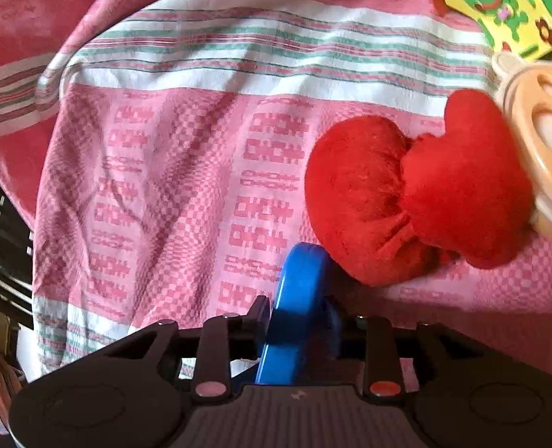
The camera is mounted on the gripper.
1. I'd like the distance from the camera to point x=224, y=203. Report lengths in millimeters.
193 mm.
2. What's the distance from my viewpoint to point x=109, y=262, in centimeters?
20 cm.
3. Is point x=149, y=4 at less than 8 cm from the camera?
No.
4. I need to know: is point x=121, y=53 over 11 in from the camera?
No.
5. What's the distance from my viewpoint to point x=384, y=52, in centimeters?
17 cm.
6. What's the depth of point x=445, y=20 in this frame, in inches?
6 in.
